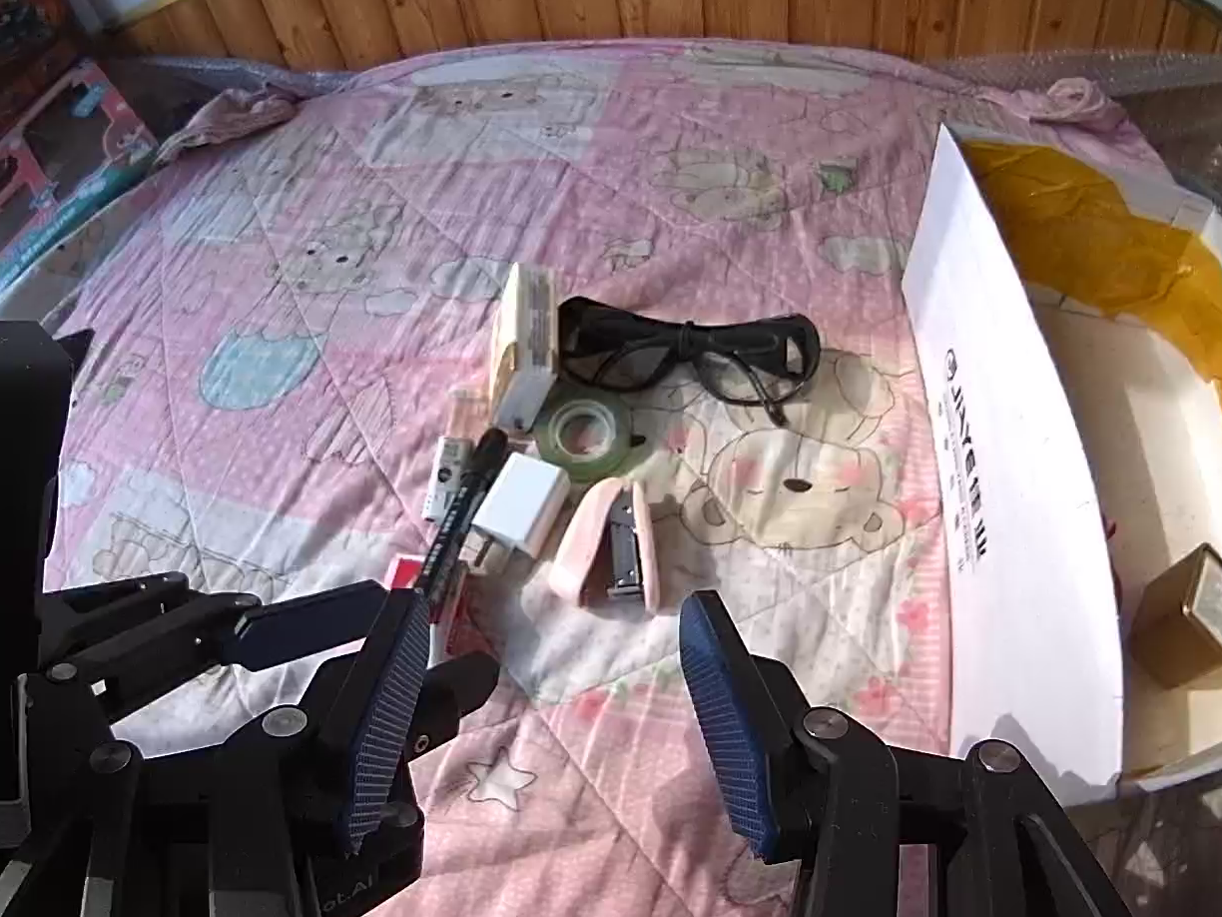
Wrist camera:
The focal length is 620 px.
> I want to know how far the cream box at (526, 352) is from the camera. Reply in plain English.
I'd say 28.8cm.
> open gripper how much for the white charger at (520, 516)? Reply in plain English.
About 3.4cm across.
> Which is farther from the spot the photo was taken from, the white container at (1015, 481) or the black marker at (461, 510)? Reply in plain English.
That would be the black marker.
> Looking at this photo, what's the depth of the white charger at (520, 516)? Reply in plain English.
The depth is 27.7cm.
> Determine whether the tape roll at (585, 433) or the pink stapler at (612, 546) is closer to the camera. Reply in plain English.
The pink stapler, I think.
